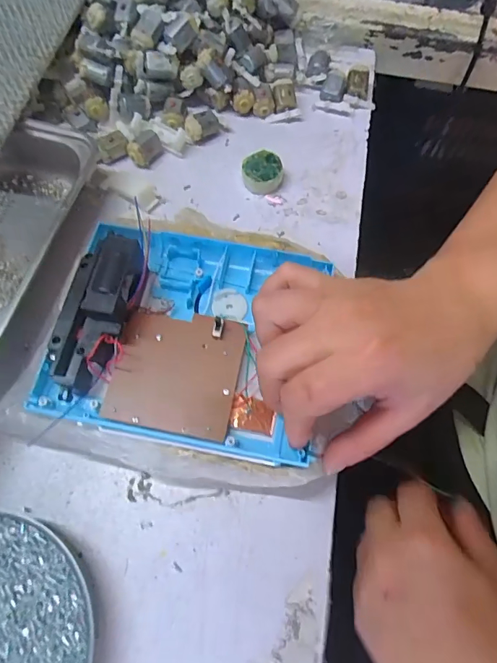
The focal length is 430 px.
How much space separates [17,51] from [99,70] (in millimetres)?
61

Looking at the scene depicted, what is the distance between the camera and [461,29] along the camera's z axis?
0.421m

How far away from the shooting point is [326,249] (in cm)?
33.6

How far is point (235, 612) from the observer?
0.797 ft

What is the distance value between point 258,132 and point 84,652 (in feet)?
1.285

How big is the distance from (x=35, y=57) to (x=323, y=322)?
319mm

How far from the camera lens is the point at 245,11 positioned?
36.9cm

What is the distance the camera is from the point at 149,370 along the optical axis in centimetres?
25.6

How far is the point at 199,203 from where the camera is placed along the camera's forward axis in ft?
1.146

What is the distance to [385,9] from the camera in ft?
1.400

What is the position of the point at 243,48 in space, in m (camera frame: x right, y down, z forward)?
(-0.005, -0.246, 0.369)

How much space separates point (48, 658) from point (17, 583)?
0.136 ft

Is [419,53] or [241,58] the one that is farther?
[419,53]

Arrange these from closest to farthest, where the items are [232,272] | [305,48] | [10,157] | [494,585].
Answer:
[494,585] → [232,272] → [10,157] → [305,48]

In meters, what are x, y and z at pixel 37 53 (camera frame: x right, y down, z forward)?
(-0.167, -0.220, 0.338)

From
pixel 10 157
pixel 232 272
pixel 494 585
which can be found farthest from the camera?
pixel 10 157

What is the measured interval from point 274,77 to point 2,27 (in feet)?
0.749

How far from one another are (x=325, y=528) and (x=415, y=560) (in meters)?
0.056

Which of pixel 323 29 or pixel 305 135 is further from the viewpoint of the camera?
pixel 323 29

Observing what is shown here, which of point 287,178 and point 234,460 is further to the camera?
point 287,178

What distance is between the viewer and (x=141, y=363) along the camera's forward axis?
10.08 inches

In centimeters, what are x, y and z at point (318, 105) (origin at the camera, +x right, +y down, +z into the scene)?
(6.4, -20.5, 38.7)

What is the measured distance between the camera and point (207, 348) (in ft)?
0.852
